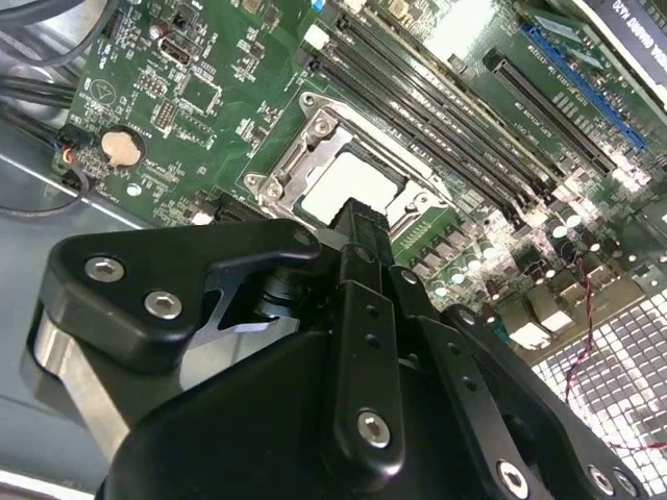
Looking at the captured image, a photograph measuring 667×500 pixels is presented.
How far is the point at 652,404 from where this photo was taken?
32.3 cm

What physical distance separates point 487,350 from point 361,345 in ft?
0.14

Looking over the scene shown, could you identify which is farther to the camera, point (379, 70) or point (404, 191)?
point (404, 191)

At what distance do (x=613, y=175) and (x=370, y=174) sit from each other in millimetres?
137

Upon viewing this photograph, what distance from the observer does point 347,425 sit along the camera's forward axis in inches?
2.49

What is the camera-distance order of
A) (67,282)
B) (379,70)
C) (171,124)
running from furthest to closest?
(171,124) > (379,70) > (67,282)

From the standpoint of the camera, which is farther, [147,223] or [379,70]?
[147,223]

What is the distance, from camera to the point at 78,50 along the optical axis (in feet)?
0.50

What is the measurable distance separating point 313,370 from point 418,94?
6.47 inches

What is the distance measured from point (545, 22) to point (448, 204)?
0.11 metres

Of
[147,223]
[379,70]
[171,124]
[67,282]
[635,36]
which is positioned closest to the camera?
[67,282]

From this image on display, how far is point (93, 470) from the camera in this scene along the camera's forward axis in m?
0.15

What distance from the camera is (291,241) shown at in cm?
11.1

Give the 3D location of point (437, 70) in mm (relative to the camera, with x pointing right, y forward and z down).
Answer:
(50, 196, -85)

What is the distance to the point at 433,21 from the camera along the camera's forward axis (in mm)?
185

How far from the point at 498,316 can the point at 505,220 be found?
0.09 m

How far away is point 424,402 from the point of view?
0.08 m

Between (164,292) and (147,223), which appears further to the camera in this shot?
(147,223)

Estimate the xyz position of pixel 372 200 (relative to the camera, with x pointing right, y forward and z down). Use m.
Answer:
(0.023, 0.234, -0.026)

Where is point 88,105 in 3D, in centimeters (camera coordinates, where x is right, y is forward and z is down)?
(-12.7, 21.3, -7.4)

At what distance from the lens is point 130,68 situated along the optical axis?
20.1 cm

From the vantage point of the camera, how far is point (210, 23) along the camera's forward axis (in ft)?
0.62

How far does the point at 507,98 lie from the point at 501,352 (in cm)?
14.6
